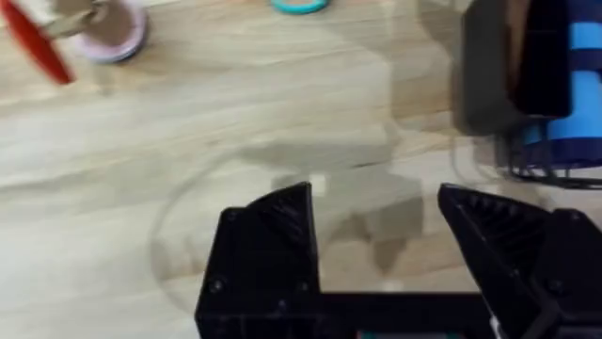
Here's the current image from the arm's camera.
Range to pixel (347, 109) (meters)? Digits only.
0.407
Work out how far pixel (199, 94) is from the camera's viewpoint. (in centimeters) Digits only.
40.1
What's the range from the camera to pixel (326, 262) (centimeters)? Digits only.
39.1
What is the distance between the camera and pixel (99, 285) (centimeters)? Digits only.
37.9
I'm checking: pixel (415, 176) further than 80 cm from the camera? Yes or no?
no
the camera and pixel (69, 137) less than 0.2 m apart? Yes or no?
no
